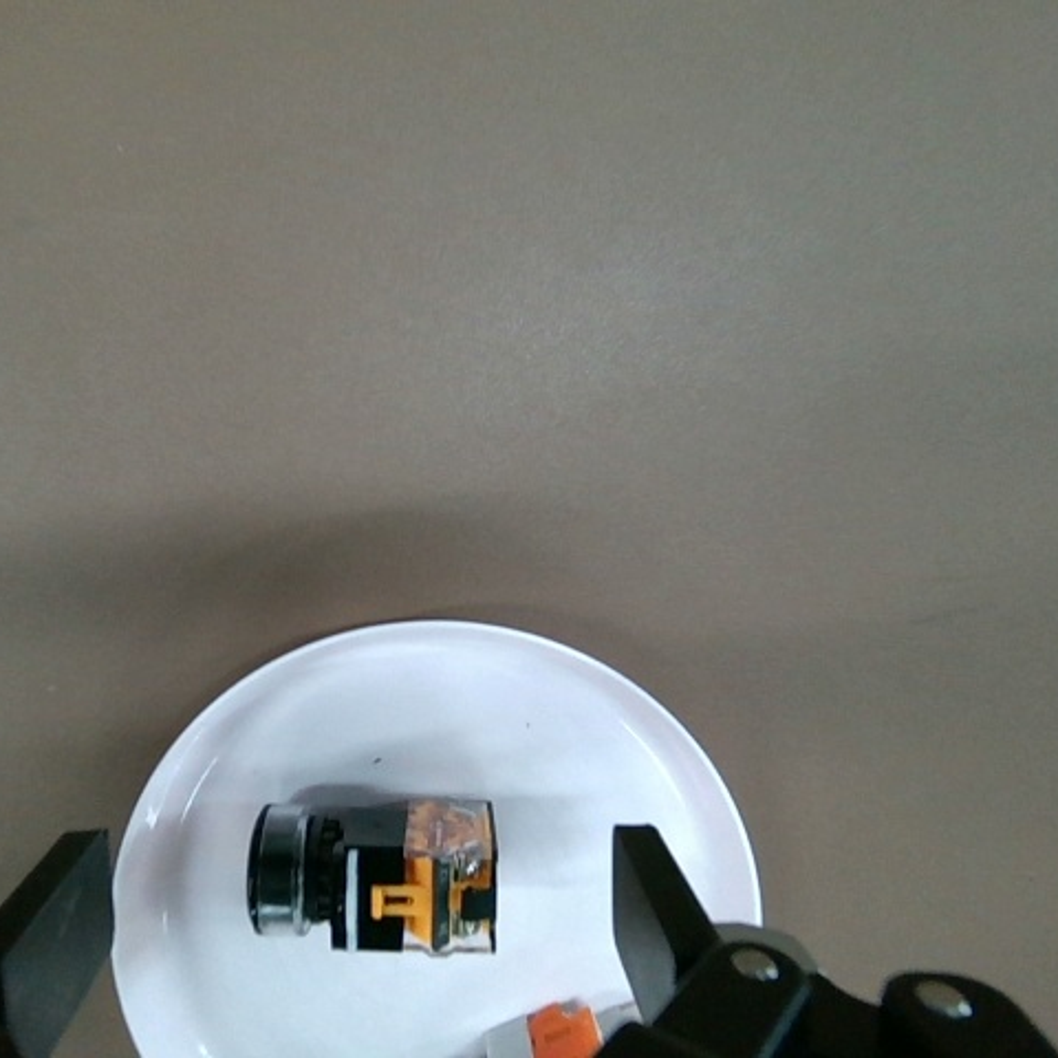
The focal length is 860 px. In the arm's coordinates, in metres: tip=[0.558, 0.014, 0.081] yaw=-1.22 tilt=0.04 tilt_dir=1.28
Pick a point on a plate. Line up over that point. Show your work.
Plate: at (375, 715)
Spot straight below the gripper: (385, 710)
Error right in the image ≈ -0.003 m
Error up in the image ≈ -0.002 m
Image right, in the arm's axes = (cos(yaw), sin(yaw)) = (cos(-1.22), sin(-1.22)) = (0.344, -0.939)
Image up, in the arm's axes = (-sin(yaw), cos(yaw)) = (0.939, 0.344)
Move = error right · image right + error up · image up = -0.003 · (0.344, -0.939) + (-0.002) · (0.939, 0.344) = (-0.003, 0.002) m
Goal = tip + move = (0.558, 0.014) + (-0.003, 0.002) = (0.555, 0.016) m
Distance to move = √((-0.003)² + 0.002²) = 0.004 m
Lined up before moving (within 0.02 m)? 0.004 < 0.02, so yes
